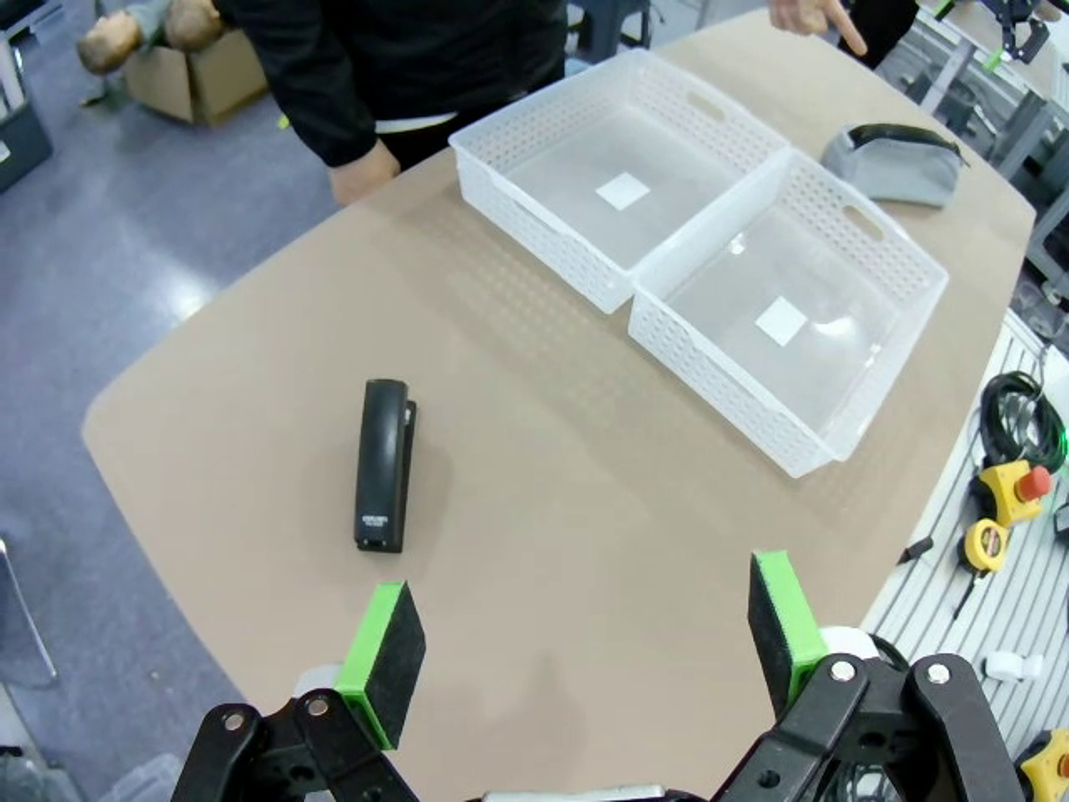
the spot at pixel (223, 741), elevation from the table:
33.2 centimeters.
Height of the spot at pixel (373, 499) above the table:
4.3 centimeters.
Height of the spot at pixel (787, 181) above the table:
3.8 centimeters.
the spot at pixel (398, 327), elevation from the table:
0.0 centimeters.
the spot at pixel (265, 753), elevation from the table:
32.8 centimeters.
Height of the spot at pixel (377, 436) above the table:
5.3 centimeters.
